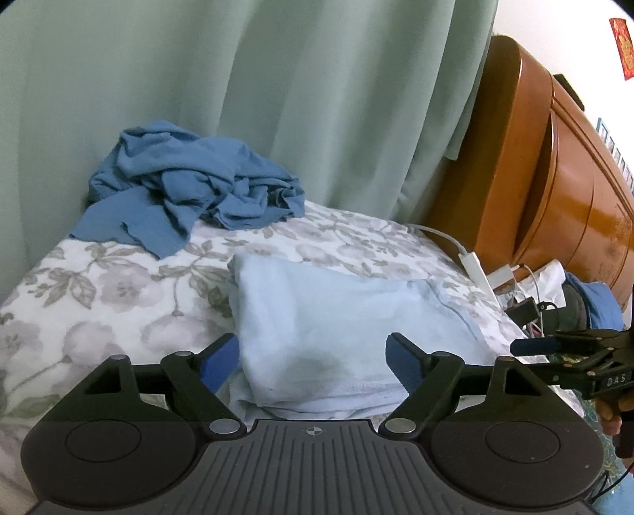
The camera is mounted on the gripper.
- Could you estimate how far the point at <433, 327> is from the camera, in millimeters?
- The point at <433, 327> is at a depth of 285 millimeters.
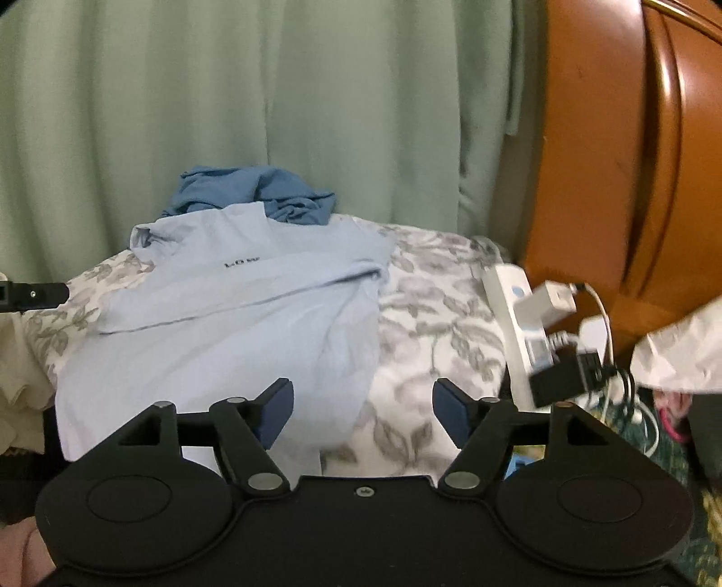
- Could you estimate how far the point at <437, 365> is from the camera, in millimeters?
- The point at <437, 365> is at a depth of 290 millimeters.
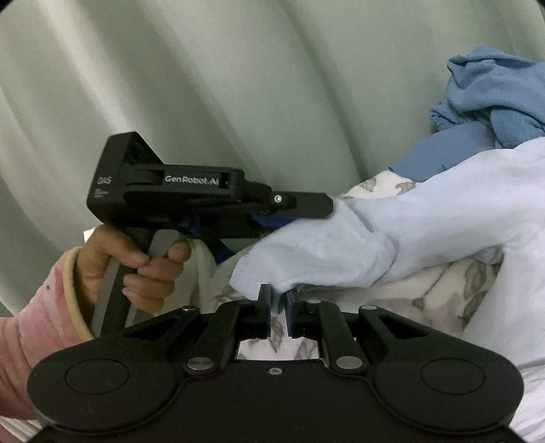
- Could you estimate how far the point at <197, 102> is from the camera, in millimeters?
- The point at <197, 102> is at a depth of 321 millimeters.
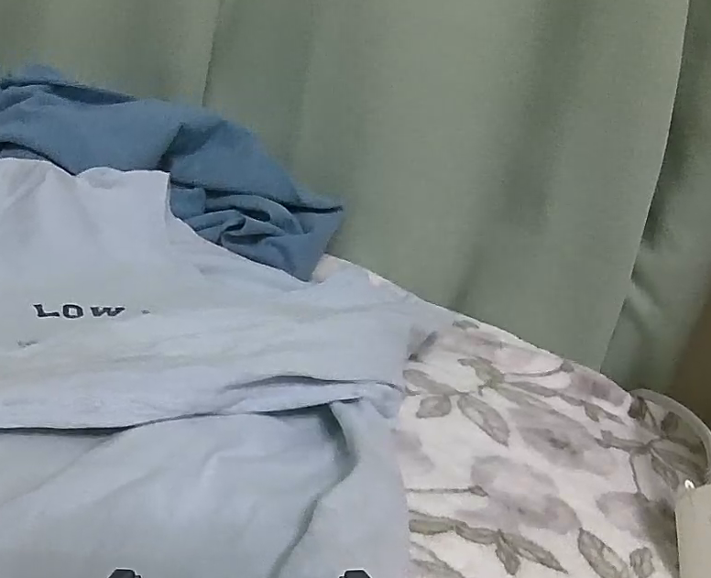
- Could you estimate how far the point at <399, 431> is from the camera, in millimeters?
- The point at <399, 431> is at a depth of 335 millimeters.
